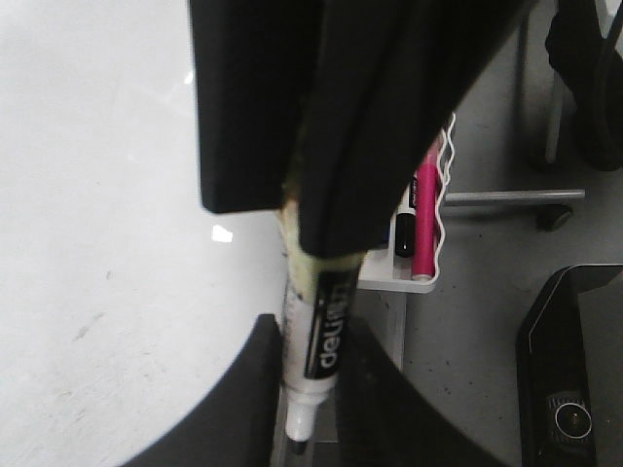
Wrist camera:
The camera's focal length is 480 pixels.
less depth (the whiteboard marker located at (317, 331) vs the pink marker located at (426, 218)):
the whiteboard marker
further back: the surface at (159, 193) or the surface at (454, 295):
the surface at (454, 295)
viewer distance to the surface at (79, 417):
165 mm
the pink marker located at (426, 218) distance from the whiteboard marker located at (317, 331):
297 mm
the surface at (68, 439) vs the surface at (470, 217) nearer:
the surface at (68, 439)
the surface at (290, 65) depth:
76 mm
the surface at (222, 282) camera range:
198 mm
